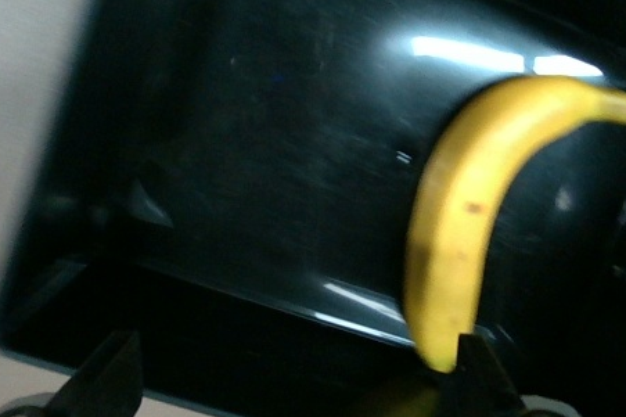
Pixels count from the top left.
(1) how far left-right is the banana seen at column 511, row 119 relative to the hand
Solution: The left/right displacement of the banana seen at column 511, row 119 relative to the tool tip is 10.4 cm right.
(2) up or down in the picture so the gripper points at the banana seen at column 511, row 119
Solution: To line up on the banana seen at column 511, row 119, the camera view shows the gripper should go up.
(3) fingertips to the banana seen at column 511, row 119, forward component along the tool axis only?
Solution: The approach-axis offset between the TCP and the banana seen at column 511, row 119 is 12.5 cm.
